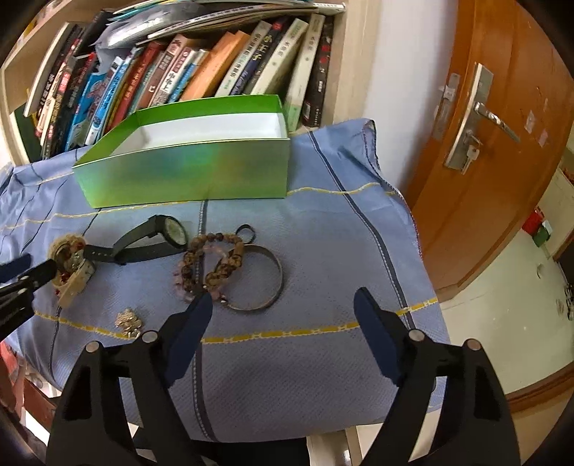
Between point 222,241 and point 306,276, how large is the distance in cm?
8.5

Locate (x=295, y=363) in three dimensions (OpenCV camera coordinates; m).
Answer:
(0.008, 0.088, 0.131)

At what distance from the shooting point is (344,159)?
1.035 ft

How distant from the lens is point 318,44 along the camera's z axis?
0.880ft

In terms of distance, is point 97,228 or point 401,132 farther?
point 401,132

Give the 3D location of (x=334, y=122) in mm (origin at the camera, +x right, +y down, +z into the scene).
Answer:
(83, -182, 322)

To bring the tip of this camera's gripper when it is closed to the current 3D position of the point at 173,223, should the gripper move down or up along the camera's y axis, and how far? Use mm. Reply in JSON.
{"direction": "up", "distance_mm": 46}

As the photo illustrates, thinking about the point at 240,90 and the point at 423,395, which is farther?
the point at 240,90

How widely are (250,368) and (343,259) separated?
119 mm

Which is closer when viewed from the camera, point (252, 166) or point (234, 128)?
point (252, 166)

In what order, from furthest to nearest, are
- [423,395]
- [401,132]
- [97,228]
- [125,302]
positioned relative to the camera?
1. [401,132]
2. [97,228]
3. [125,302]
4. [423,395]

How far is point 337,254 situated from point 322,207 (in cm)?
6.6

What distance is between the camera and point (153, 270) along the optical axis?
177mm

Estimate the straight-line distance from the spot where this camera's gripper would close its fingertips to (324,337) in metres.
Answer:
0.049

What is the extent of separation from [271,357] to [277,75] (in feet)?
1.271

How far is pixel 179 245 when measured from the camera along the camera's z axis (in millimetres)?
181

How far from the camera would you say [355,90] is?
0.860 ft

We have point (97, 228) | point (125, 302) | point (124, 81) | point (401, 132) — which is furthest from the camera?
point (401, 132)

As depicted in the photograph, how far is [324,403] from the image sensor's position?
0.112 m

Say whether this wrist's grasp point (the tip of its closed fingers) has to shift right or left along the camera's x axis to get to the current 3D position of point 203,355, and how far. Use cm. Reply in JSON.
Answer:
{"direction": "left", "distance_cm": 5.7}

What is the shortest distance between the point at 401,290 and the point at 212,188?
0.214 meters

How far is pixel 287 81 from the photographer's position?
332 mm

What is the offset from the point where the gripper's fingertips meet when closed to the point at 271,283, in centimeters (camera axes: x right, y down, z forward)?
(-1.1, 0.4, 4.7)

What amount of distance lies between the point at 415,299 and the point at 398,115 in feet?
1.238

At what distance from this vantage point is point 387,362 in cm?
6.6

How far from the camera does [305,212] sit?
233mm

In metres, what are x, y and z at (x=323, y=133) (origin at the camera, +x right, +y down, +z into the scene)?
(0.064, -0.163, 0.330)
